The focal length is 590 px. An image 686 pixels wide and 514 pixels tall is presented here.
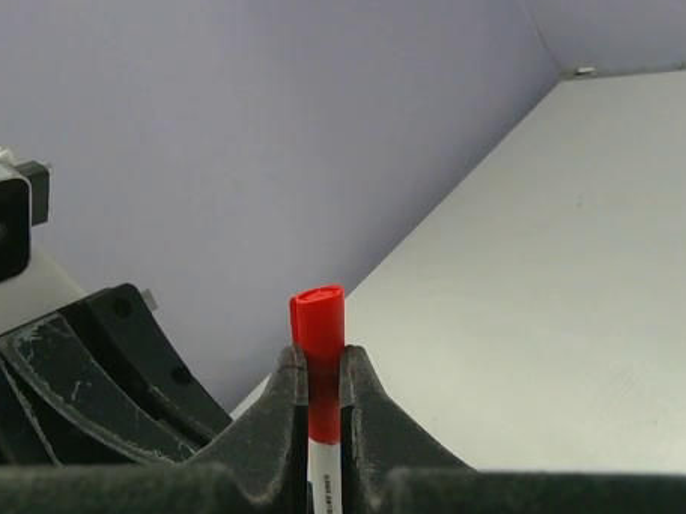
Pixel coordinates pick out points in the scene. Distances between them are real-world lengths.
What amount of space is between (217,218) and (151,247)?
90 millimetres

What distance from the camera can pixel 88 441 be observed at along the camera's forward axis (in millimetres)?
179

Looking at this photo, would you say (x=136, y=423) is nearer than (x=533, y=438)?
Yes

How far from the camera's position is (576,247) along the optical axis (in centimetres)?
57.8

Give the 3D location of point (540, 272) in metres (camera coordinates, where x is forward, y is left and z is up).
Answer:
(0.585, -0.194, -0.016)

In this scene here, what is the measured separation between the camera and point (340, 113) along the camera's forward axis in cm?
79.1

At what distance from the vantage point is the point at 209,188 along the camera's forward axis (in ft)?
2.441

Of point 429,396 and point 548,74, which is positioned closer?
point 429,396

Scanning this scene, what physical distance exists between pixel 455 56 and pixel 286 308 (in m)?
0.421

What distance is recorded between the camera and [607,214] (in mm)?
587

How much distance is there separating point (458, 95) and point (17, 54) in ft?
1.827

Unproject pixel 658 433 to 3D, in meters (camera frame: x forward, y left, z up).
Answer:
(0.385, -0.209, -0.117)

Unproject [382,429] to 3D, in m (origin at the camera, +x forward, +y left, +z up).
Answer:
(0.090, -0.006, -0.027)

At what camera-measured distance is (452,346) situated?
0.587 m

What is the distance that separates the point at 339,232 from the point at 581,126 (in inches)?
13.18

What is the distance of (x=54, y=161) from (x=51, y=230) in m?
0.079

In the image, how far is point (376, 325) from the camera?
0.703 m

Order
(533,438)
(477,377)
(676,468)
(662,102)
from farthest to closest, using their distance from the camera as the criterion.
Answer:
(662,102) > (477,377) > (533,438) > (676,468)

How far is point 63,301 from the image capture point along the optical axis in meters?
0.210

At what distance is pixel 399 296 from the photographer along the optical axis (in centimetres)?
72.0

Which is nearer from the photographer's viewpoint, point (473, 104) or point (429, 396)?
point (429, 396)

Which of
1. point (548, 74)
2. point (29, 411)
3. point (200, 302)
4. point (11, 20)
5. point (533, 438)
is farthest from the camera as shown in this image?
point (548, 74)

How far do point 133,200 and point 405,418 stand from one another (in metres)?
0.675
